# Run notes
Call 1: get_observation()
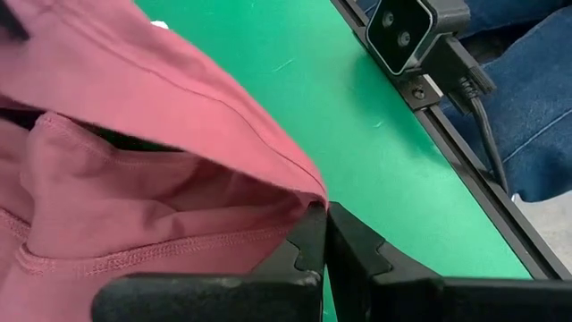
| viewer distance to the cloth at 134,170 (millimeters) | 135 |
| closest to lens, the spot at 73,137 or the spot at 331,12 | spot at 73,137 |
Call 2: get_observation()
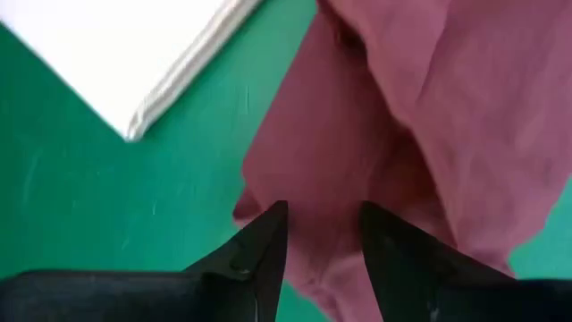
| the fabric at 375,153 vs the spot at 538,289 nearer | spot at 538,289 |
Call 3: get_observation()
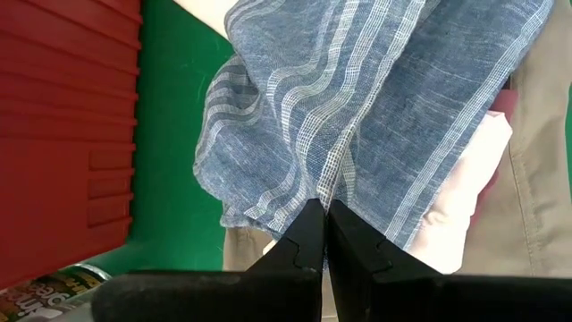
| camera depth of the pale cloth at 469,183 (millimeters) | 185 |
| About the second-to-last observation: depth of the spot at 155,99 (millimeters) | 125 |
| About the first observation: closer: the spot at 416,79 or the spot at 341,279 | spot at 341,279 |
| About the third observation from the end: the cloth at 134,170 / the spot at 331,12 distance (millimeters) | 192 |
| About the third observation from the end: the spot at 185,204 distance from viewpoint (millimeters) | 140 |
